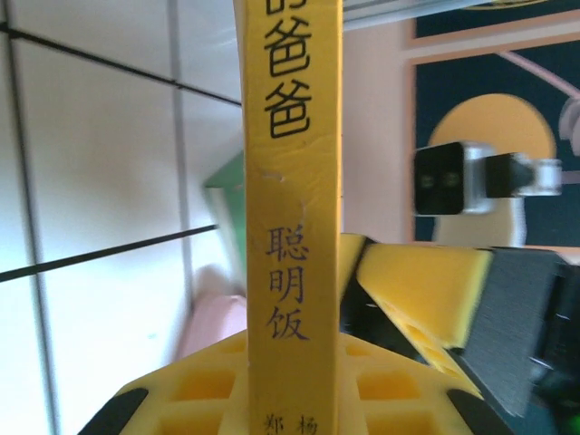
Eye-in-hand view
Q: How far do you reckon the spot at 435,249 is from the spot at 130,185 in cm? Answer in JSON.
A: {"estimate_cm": 16.5}
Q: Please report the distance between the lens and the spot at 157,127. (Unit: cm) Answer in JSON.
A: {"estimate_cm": 22.1}
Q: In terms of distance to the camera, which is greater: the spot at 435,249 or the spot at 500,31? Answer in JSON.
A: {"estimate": "spot at 500,31"}
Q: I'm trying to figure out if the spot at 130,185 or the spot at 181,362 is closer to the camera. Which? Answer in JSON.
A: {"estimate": "spot at 181,362"}
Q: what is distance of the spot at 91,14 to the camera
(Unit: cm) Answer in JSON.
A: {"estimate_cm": 17.9}
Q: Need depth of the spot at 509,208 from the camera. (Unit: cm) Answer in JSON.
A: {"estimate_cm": 19.3}
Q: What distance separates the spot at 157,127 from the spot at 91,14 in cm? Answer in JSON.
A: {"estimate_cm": 6.5}
